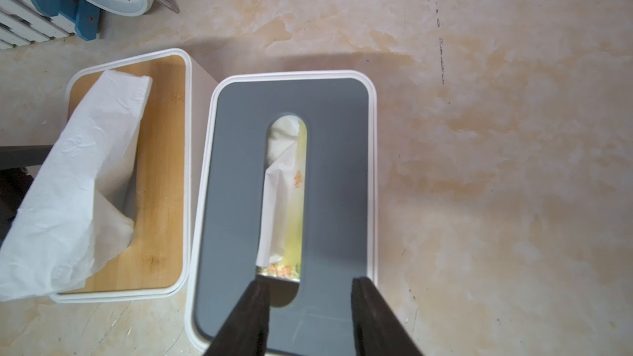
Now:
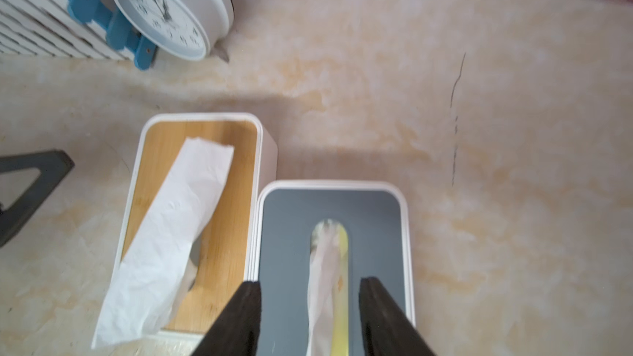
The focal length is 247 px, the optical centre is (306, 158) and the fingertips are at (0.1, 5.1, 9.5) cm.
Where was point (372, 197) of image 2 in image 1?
[335, 86]
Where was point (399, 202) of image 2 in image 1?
[368, 89]
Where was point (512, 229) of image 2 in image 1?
[518, 115]
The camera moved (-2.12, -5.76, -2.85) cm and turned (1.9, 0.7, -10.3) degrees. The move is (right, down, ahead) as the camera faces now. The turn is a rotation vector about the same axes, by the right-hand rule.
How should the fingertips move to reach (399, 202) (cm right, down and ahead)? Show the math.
Same point in image 1: (368, 89)
Lens distortion: small, but non-square pixels can throw off triangulation
Depth by eye ≈ 19.6 cm
Right of the camera ≈ 7.5 cm
Down from the camera ≈ 3.2 cm
From the fingertips = (right, down, depth) - fingertips = (7.5, 3.2, 19.6) - (0.1, 5.1, 9.5) = (7.4, -1.9, 10.1) cm
Would closing now pinch that exact spot? no
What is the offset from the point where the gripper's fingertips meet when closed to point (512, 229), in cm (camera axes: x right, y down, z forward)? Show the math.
Same point in image 1: (518, 115)
Lens distortion: small, but non-square pixels can throw off triangulation
Depth by eye ≈ 23.3 cm
Right of the camera ≈ 19.5 cm
Down from the camera ≈ 6.2 cm
From the fingertips = (right, down, depth) - fingertips = (19.5, 6.2, 23.3) - (0.1, 5.1, 9.5) = (19.4, 1.1, 13.8) cm
Would closing now pinch that exact spot? no
